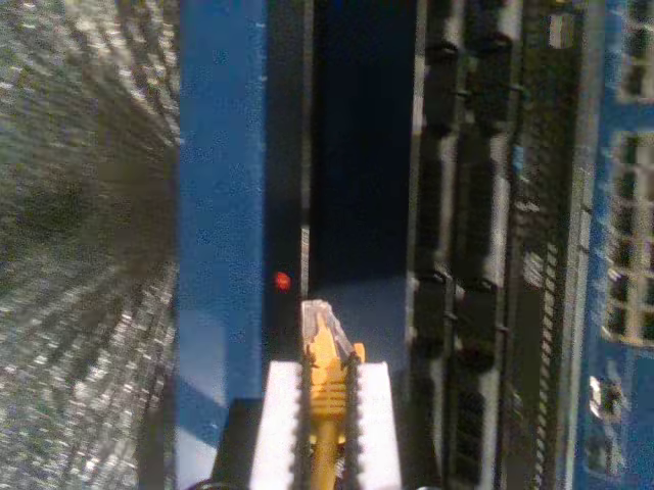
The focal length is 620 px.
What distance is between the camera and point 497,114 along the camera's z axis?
0.28 metres

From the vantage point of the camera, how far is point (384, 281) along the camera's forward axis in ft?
1.12

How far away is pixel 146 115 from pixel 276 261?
0.418ft

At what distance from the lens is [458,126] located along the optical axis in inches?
11.59

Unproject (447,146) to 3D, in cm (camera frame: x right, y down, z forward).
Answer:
(5.4, -4.6, 29.9)

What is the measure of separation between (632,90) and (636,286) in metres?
0.08

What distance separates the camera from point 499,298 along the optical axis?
285 millimetres

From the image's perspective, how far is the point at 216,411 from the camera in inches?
15.14

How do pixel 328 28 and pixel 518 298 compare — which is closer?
pixel 518 298

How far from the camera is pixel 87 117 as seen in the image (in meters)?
0.30

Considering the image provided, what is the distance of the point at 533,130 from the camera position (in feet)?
0.88

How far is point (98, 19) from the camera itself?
0.30 metres

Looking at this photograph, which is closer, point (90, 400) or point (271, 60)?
point (90, 400)

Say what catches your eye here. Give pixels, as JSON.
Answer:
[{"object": "cable", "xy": [325, 383]}, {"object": "small red light", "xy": [281, 281]}, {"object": "clear plug", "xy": [322, 322]}]

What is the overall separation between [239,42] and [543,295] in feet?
0.74

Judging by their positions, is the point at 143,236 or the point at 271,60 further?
the point at 271,60

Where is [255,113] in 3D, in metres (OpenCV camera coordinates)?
(-0.048, -0.079, 0.379)

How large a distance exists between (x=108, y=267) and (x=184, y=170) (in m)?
0.07
